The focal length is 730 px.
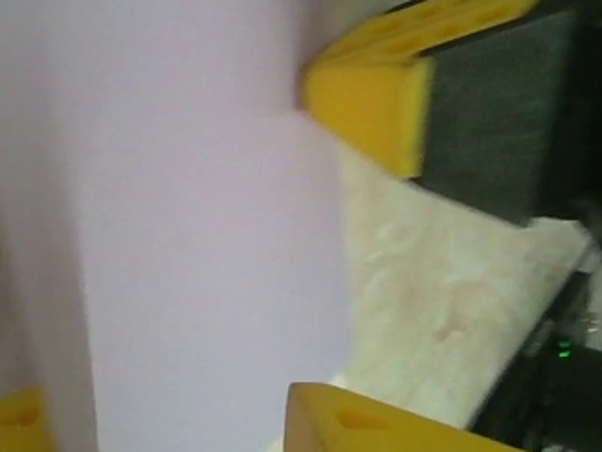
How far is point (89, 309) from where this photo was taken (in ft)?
0.51

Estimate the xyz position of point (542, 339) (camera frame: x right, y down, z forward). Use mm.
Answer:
(144, 67, 476)

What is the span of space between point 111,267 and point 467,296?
0.24 m

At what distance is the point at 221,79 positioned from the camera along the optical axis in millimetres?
179

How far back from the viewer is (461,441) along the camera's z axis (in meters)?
0.08

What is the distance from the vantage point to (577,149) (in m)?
0.20

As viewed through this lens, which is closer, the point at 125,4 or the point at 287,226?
the point at 125,4

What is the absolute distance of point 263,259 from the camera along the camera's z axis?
211 millimetres

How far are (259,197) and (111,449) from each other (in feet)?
0.25

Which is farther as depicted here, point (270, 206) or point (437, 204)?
point (437, 204)

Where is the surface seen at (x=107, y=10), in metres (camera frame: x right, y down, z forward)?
(-0.040, -0.044, 0.142)

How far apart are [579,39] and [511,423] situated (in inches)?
12.32

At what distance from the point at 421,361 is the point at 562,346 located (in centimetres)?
18.5

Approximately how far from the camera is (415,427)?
0.08m

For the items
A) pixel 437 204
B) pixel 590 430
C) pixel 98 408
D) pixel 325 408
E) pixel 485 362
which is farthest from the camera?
pixel 590 430

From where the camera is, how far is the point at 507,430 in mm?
445

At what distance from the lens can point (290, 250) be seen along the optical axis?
0.22 m

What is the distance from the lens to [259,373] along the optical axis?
8.66 inches

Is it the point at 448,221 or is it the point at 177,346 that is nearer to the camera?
the point at 177,346

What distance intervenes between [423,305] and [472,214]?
0.06 metres

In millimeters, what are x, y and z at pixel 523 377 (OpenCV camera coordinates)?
(126, 86, 451)

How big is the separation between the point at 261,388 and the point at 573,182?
0.10 meters

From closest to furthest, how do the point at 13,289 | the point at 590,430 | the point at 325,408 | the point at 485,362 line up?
the point at 325,408, the point at 13,289, the point at 485,362, the point at 590,430
